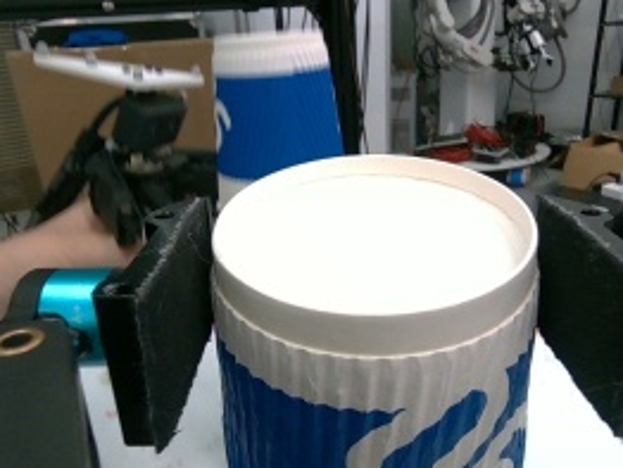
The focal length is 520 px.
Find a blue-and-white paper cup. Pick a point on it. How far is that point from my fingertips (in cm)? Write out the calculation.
Where the fingertips would meet: pixel (371, 291), depth ≈ 11.2 cm
Blue-and-white paper cup: pixel (277, 108), depth ≈ 25.3 cm
Ahead = object depth - fingertip depth = 25.3 - 11.2 = 14.1 cm
Right of the fingertips ≈ -3.5 cm
Down from the fingertips ≈ -8.1 cm
Total distance = √(ahead² + right² + down²) = √(14.1² + (-3.5)² + (-8.1)²) = 16.6 cm
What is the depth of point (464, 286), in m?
0.079
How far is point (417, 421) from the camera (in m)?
0.080
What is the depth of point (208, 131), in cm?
198.4
